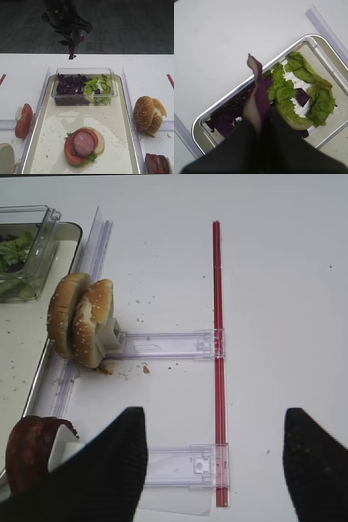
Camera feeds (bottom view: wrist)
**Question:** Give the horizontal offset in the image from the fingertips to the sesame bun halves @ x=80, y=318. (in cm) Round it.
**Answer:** 12 cm to the left

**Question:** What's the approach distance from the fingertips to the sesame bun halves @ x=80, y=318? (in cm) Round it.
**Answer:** approx. 20 cm

